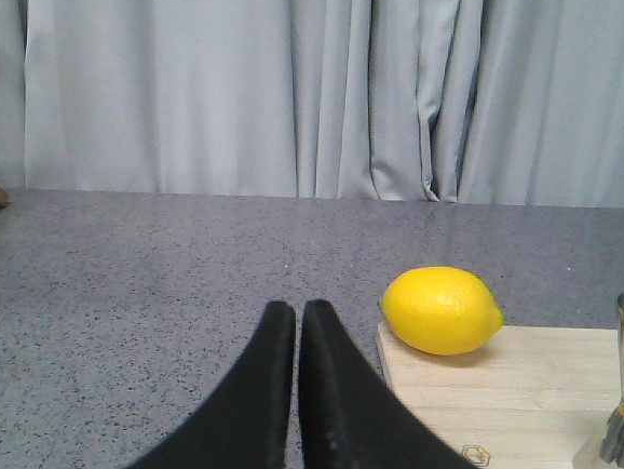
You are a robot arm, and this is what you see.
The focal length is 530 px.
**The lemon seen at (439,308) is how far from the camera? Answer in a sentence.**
The lemon seen at (439,308) lies at roughly 39 cm from the camera.

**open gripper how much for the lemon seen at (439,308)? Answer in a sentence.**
The estimated width of the lemon seen at (439,308) is 8 cm.

